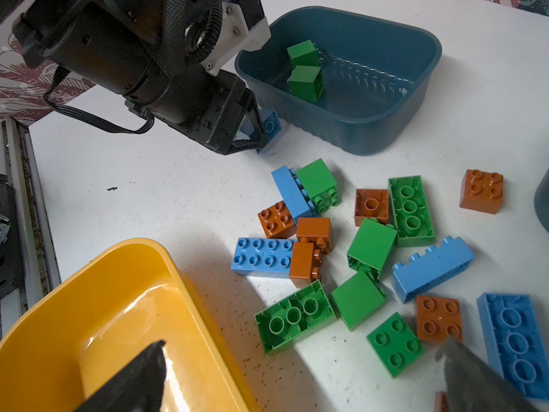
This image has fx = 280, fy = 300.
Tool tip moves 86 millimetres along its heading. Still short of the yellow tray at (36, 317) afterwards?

Yes.

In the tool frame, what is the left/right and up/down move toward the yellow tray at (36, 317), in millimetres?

Left 230 millimetres / down 110 millimetres.

